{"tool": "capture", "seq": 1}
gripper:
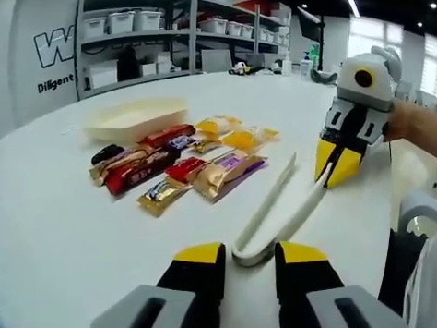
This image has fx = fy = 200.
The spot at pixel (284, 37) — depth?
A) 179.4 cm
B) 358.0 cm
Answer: B
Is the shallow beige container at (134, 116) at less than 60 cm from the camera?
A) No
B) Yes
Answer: B
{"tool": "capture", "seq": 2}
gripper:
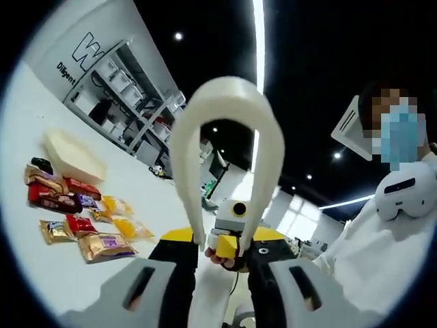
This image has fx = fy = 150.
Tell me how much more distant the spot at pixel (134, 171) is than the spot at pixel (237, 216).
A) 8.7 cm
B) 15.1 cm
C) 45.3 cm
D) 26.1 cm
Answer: C
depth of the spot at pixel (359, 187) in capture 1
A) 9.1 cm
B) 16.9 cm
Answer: B
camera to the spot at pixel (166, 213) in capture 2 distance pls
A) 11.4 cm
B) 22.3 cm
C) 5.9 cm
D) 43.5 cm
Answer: D
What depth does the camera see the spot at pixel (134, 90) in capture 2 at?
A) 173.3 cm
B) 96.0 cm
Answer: A
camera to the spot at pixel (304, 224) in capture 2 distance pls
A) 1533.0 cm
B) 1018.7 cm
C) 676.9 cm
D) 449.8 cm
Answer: D
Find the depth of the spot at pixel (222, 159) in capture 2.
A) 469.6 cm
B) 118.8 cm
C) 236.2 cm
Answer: C
